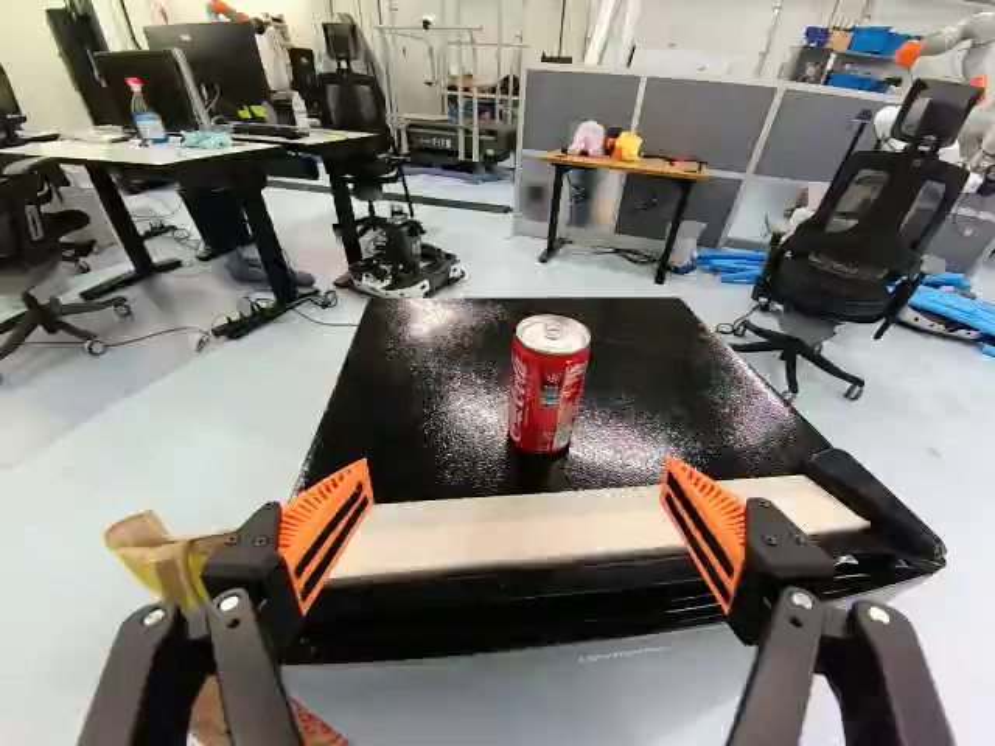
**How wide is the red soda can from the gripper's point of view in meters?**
0.054

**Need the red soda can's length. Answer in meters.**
0.113

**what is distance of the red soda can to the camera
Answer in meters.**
0.260

